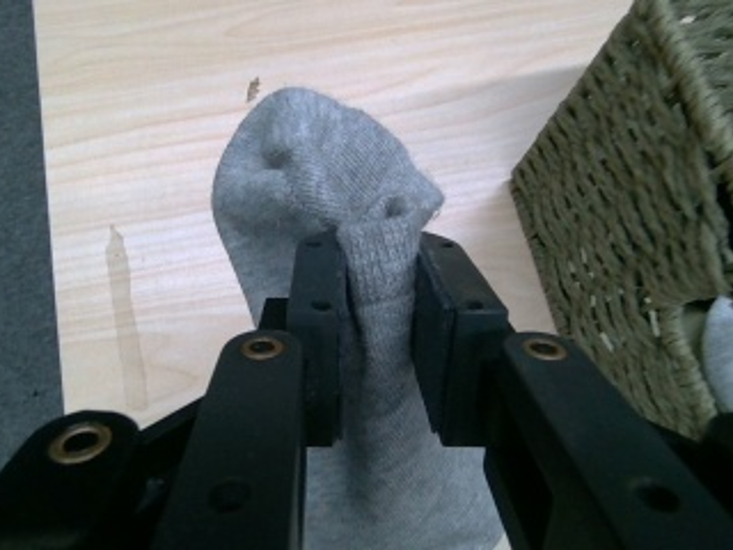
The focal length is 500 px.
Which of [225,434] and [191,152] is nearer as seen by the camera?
[225,434]

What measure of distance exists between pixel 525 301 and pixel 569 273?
0.096 feet

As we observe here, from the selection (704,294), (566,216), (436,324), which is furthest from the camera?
(566,216)

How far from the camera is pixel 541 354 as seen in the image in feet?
0.258

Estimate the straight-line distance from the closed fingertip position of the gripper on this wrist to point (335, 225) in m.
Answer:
0.019

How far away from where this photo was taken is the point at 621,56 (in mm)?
166

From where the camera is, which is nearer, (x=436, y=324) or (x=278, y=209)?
(x=436, y=324)

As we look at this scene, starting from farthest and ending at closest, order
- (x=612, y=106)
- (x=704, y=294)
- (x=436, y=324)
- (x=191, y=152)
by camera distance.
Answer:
(x=191, y=152), (x=612, y=106), (x=704, y=294), (x=436, y=324)

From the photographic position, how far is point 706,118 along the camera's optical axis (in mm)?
143

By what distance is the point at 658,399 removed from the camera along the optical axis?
18.7 cm

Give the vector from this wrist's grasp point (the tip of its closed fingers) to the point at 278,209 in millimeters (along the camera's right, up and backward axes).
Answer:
(-26, 18, -12)

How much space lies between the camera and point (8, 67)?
0.966 m

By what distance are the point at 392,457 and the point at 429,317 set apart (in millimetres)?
42

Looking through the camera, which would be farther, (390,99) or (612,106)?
(390,99)

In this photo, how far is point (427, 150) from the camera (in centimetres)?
26.6

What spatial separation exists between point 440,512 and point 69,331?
0.619ft

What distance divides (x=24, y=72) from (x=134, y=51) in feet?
3.092

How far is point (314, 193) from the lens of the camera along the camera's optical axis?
0.116 metres

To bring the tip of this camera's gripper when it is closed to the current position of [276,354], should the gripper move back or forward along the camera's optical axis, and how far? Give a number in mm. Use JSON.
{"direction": "back", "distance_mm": 38}

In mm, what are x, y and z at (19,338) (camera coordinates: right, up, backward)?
(-605, -110, -831)

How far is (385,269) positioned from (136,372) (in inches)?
6.58

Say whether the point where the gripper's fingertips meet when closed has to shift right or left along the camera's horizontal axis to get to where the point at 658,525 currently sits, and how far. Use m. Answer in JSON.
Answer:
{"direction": "right", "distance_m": 0.023}

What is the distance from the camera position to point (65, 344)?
0.223 m

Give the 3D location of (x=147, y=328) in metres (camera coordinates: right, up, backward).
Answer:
(-0.103, -0.025, -0.229)

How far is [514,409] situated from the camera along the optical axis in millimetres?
72

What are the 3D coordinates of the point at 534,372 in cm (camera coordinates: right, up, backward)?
(2.4, -1.4, -7.2)

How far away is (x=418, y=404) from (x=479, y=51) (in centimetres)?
23.6
